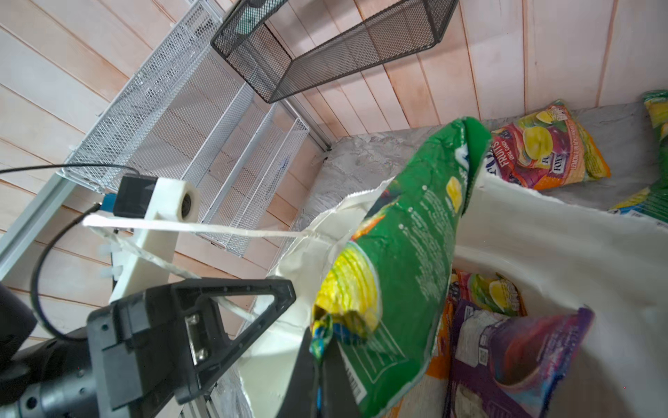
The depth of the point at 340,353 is 7.3 cm.
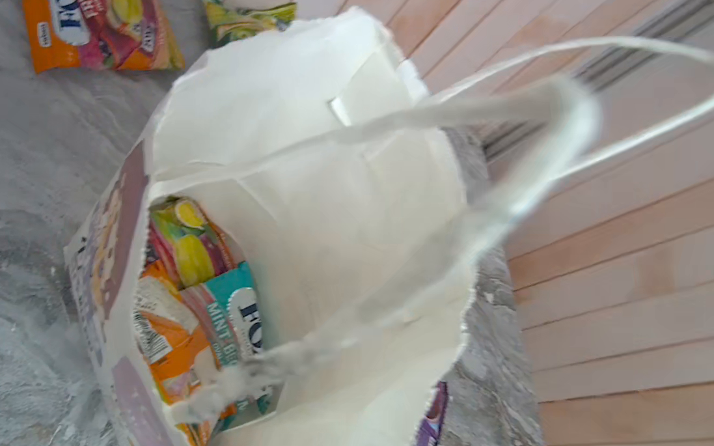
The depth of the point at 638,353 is 69.2 cm.
